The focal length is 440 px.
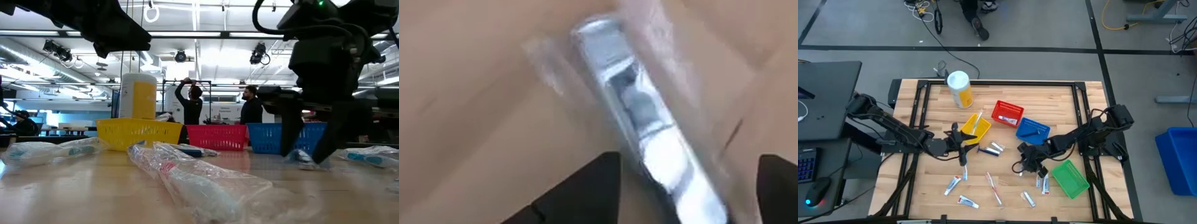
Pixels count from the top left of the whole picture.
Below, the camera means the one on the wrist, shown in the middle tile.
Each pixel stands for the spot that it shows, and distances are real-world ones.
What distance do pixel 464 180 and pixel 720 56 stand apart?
0.08 metres

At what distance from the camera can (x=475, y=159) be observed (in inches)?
4.43

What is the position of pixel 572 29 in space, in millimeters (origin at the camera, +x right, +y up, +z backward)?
(-7, 23, -121)

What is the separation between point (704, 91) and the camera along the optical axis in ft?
0.40

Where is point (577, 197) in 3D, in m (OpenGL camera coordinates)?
(-0.003, -0.015, -0.081)

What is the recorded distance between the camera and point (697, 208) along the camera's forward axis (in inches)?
4.30

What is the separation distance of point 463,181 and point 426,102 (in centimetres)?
2.2

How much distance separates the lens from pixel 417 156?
112mm

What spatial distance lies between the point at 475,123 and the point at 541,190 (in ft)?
0.08

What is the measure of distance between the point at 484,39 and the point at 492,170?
3.4 cm

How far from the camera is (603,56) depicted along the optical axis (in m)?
0.12

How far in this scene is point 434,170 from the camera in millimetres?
111

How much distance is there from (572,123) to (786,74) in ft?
0.21

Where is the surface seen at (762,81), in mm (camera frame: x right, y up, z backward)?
(48, 9, -123)

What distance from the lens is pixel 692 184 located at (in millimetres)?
110

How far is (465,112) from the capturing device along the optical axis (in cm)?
11.5

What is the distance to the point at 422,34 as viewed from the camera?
118 mm

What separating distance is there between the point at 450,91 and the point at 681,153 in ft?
0.20
